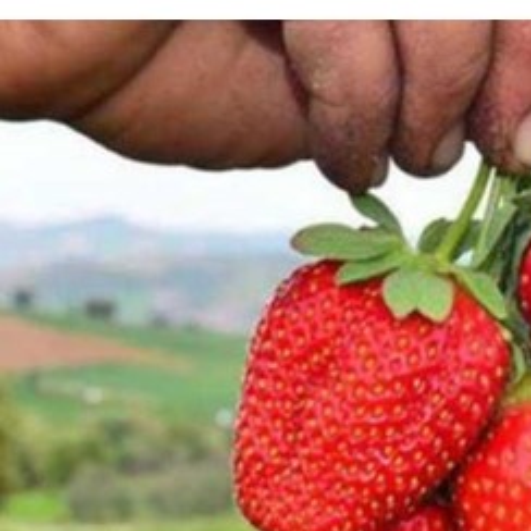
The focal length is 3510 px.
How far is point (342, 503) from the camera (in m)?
0.613
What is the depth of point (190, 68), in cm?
72.9
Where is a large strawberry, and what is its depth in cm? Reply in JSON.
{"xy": [357, 408], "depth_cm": 62.1}
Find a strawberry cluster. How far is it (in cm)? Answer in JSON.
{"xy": [501, 394], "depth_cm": 62.4}
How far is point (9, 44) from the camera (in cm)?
69.5
